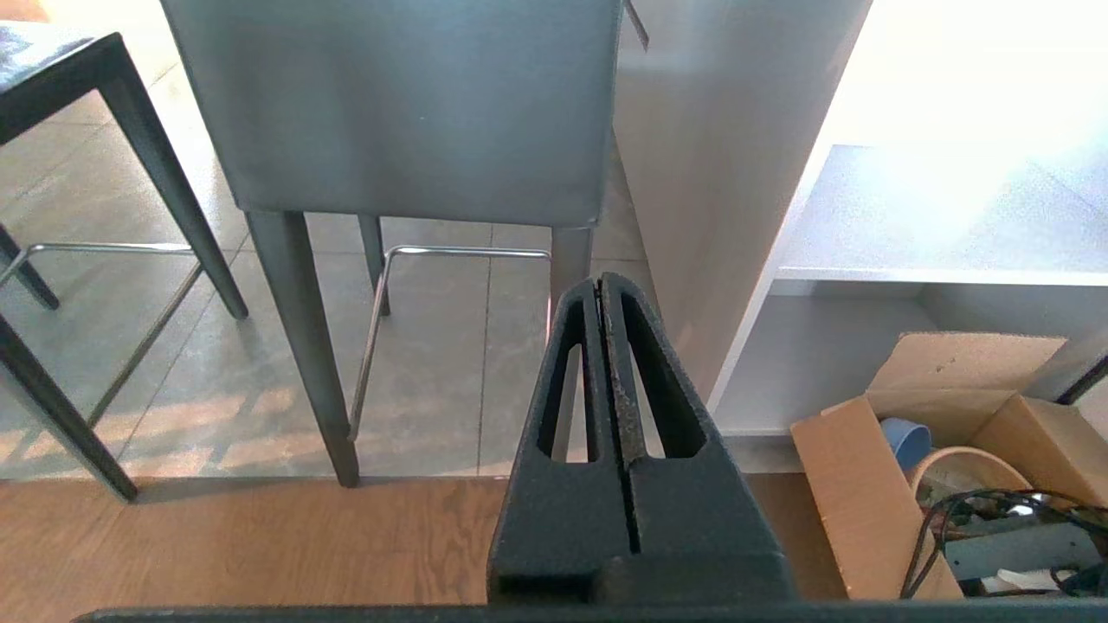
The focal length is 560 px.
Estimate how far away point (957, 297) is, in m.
1.060
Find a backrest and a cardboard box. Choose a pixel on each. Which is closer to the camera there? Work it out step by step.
Backrest: at (394, 106), depth ≈ 49.0 cm
Cardboard box: at (952, 379), depth ≈ 82.0 cm
Depths: 49.0 < 82.0
Closer to the camera: backrest
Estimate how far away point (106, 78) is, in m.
0.763
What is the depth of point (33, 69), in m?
0.659
